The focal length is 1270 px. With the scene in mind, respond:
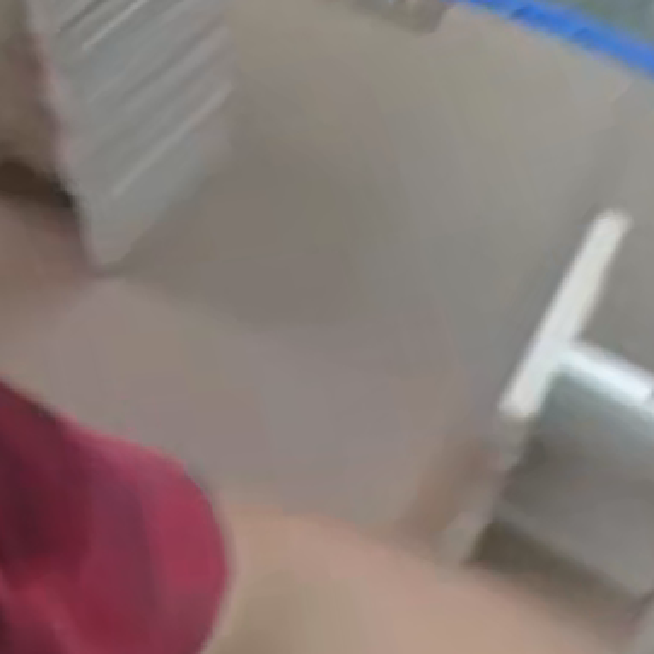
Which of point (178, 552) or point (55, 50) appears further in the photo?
point (55, 50)

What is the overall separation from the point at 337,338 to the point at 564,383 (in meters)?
0.407

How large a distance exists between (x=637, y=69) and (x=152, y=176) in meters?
0.471

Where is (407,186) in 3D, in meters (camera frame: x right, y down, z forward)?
(0.071, -0.124, 1.117)

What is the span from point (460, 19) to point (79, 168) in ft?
1.409

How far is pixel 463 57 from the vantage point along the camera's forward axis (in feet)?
3.679

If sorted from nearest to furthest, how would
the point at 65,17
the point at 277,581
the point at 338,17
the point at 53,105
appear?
1. the point at 277,581
2. the point at 65,17
3. the point at 53,105
4. the point at 338,17

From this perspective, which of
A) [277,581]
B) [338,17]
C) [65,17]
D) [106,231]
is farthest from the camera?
[338,17]

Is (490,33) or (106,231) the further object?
(490,33)

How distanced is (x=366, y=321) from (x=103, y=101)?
0.374 metres

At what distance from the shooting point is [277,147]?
111.7cm

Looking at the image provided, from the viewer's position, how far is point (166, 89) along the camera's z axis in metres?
0.881

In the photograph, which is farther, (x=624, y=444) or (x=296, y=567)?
(x=624, y=444)

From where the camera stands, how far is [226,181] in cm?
111.7

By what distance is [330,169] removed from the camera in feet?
3.675

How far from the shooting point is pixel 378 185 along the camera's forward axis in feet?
3.674

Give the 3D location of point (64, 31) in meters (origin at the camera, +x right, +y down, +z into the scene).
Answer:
(-0.156, -0.175, 0.741)

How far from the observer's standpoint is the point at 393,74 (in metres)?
1.118

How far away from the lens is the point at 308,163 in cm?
111.8

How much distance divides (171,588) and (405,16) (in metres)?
0.817

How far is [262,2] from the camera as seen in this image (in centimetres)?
110.7

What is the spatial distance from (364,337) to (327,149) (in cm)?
16.8

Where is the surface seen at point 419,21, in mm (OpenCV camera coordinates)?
(83, -275, 1123)
